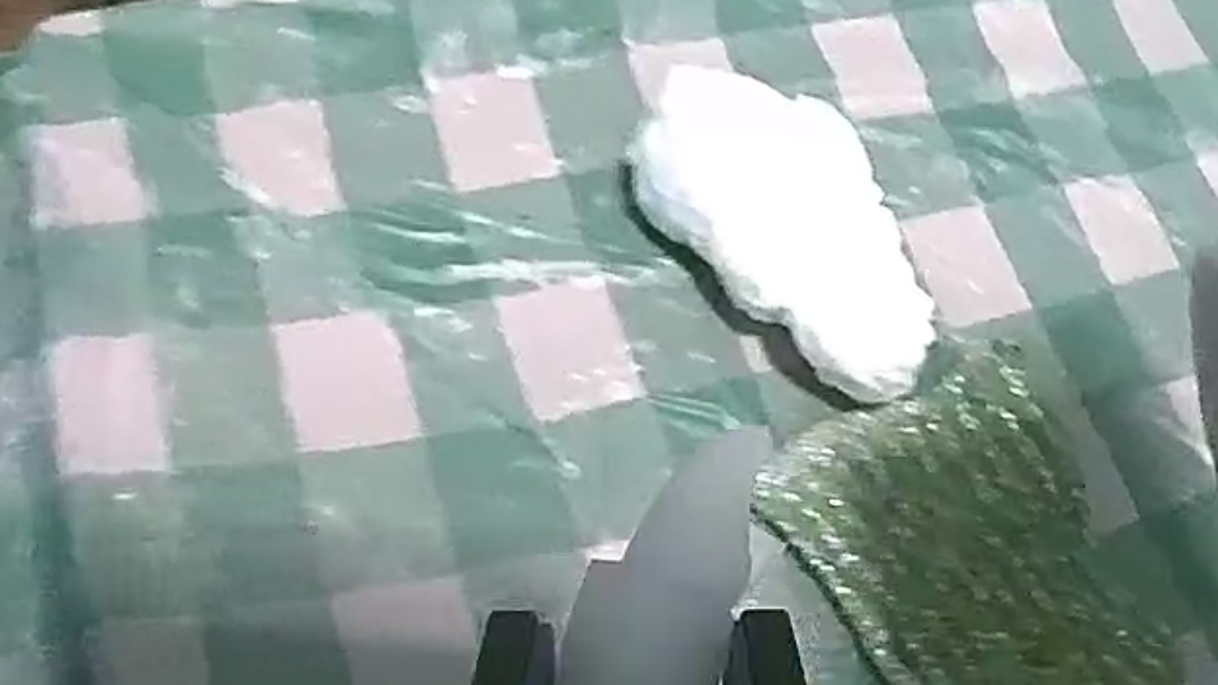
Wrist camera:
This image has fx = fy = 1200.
Could you tell me how long the small white scrap at column 756, row 178 is in the real world? Answer in mm. Number only.

93

Let me know whether the small white scrap at column 756, row 178 exceeds 28 millimeters in width.

Yes.

I'd like to know the distance between the small white scrap at column 756, row 178 and the cloth at column 941, row 514. Answer in mm. Number only.

93

